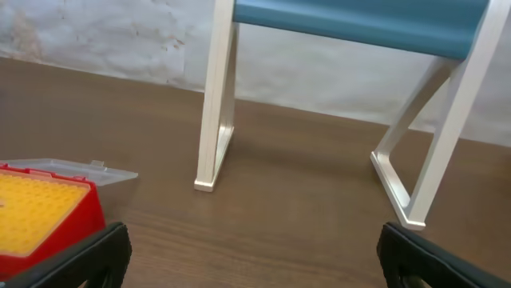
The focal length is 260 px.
Side offset from my fingertips to the tip box at pixel [44, 215]? Tell me briefly.
=> Roughly 0.183 metres left for the tip box at pixel [44, 215].
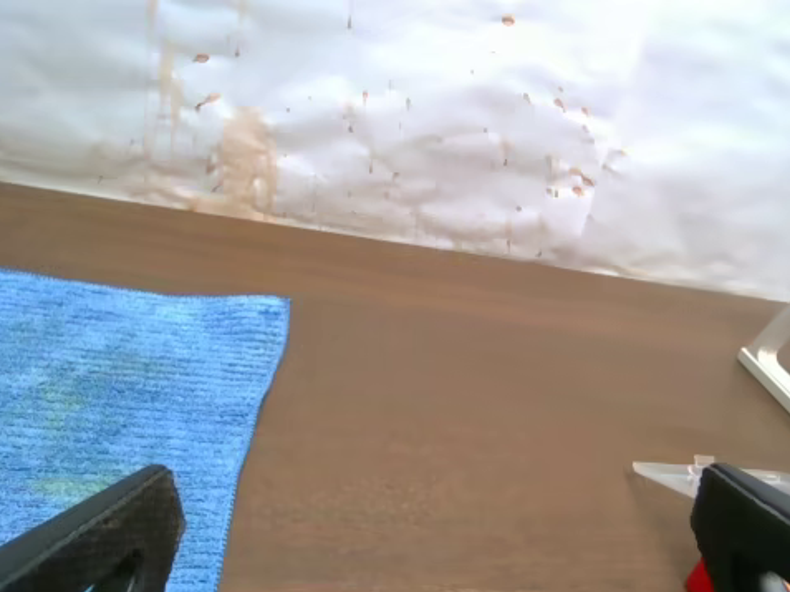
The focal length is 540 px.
Side offset from my fingertips to the cloth at pixel [57, 417]? Tell me briefly.
=> Roughly 0.221 metres left for the cloth at pixel [57, 417].
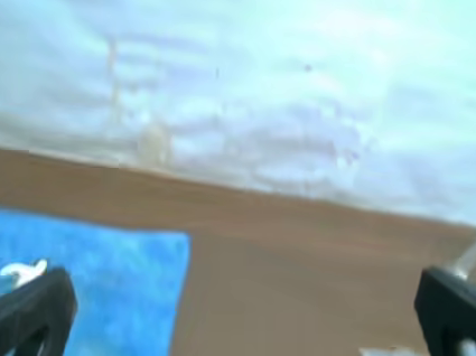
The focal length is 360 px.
Side offset from my fingertips to the cloth at pixel [110, 272]? Tell me briefly.
=> Roughly 0.184 metres left for the cloth at pixel [110, 272].
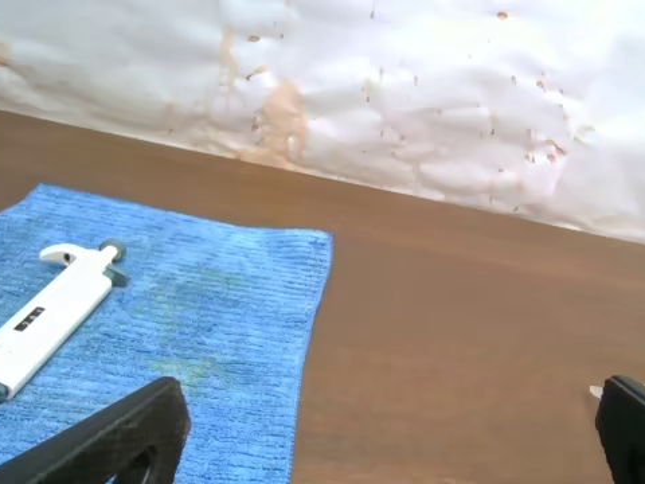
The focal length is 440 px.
Side offset from my fingertips to the pipette at pixel [35, 323]? Tell me briefly.
=> Roughly 0.227 metres left for the pipette at pixel [35, 323].
